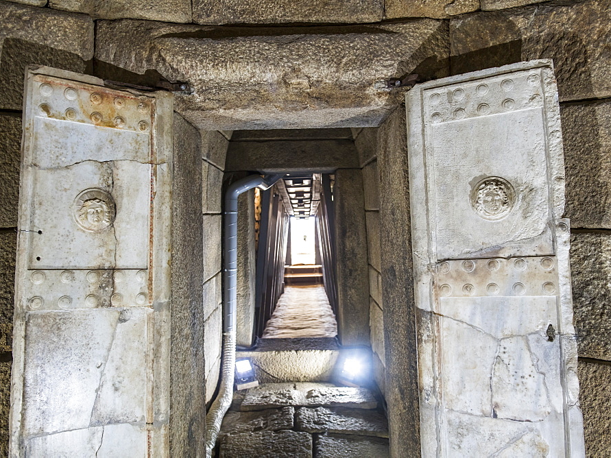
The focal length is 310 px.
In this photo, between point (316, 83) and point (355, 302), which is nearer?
point (316, 83)

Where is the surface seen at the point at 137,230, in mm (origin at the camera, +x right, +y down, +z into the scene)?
(-711, 4, 1345)

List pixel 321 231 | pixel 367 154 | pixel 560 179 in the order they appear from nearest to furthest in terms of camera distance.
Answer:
pixel 560 179 < pixel 367 154 < pixel 321 231

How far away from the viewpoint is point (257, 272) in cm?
403

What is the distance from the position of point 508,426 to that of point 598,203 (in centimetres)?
101

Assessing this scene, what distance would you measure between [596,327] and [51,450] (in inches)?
91.3

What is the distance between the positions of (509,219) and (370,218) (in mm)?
1780

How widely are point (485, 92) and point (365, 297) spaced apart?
2395 millimetres

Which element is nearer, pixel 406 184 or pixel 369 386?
pixel 406 184

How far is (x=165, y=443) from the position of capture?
1.36 meters

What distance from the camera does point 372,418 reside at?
2.70 metres

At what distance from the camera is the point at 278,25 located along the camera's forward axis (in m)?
1.53

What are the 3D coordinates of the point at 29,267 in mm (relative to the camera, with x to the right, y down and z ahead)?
(-1075, 148, 1243)

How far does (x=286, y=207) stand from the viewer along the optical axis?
7.55m

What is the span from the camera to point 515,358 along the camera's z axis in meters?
1.24

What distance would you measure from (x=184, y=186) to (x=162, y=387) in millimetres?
942

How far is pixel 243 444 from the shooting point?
2474 millimetres

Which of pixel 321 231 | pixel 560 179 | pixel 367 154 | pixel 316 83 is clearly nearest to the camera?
pixel 560 179

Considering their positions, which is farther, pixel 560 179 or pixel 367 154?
pixel 367 154

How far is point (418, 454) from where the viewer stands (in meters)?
1.47

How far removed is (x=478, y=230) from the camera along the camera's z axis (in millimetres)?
1284

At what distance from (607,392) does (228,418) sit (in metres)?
2.64

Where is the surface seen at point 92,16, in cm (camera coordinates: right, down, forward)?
(-98, -99, 148)
